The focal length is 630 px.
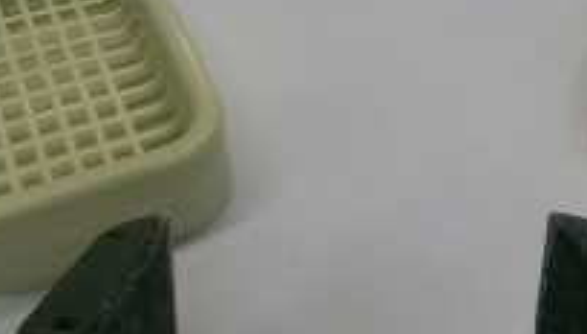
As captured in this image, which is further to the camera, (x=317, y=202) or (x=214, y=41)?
(x=214, y=41)

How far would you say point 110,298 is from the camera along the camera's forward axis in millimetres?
75

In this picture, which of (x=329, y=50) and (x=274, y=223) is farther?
(x=329, y=50)

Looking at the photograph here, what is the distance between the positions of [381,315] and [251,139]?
74mm

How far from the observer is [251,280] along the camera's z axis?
0.176 meters

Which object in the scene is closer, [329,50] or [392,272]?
[392,272]

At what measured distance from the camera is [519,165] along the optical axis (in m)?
0.208

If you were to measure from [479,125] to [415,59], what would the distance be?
0.124 ft

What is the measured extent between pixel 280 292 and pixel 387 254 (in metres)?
0.034

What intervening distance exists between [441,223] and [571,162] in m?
0.055

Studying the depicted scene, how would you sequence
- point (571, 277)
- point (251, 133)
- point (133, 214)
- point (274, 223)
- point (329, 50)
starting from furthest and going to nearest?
point (329, 50), point (251, 133), point (274, 223), point (133, 214), point (571, 277)

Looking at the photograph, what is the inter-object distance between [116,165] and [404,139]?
99mm

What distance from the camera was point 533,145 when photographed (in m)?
0.215

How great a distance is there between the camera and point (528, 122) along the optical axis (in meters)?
0.221

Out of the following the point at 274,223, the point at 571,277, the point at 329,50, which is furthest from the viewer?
the point at 329,50

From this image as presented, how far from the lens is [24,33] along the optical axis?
0.213 metres

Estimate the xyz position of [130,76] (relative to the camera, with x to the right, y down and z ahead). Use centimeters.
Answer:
(-5.2, -2.9, 20.4)

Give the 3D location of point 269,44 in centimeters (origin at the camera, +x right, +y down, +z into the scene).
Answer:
(-0.9, -4.6, 24.1)

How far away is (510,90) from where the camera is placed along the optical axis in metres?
0.231

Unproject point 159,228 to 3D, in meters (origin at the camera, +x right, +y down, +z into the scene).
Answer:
(-0.021, 0.010, 0.096)

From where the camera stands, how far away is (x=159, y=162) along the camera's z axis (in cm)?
16.1

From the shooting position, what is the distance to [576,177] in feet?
0.678
